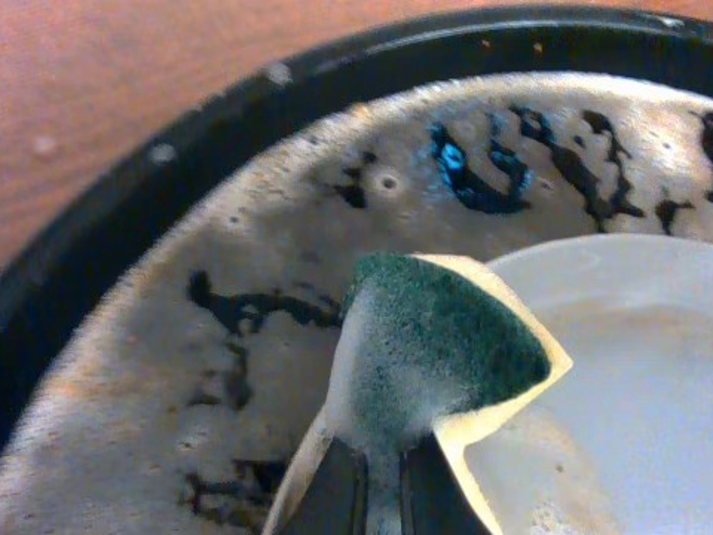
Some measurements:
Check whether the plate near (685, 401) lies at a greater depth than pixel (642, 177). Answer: Nope.
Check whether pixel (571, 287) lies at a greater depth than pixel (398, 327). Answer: Yep.
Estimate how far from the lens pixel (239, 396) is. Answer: Around 0.121 m.
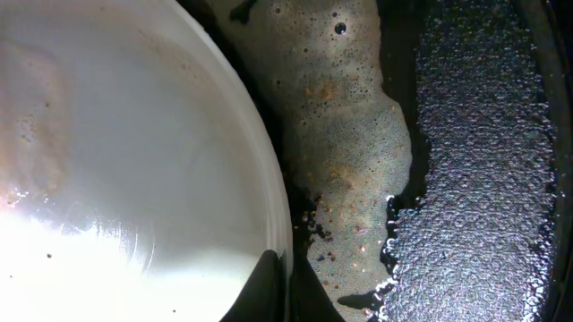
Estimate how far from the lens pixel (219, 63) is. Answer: Around 0.093 m.
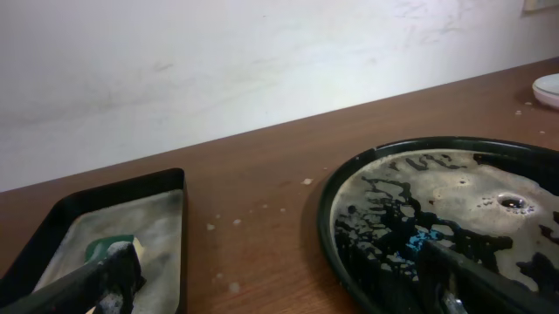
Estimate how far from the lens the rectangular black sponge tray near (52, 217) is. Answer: Around 0.387 m.
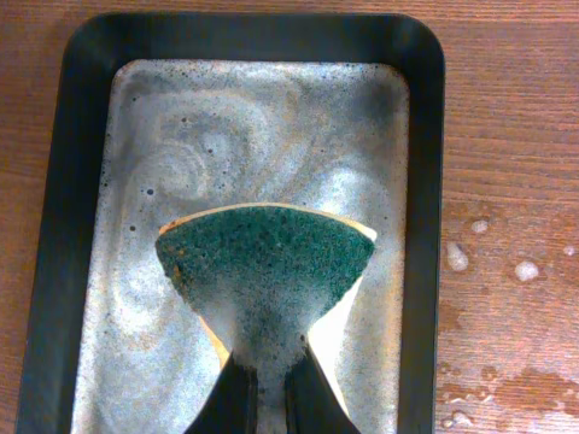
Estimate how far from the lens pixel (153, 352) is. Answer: Around 0.212 m.
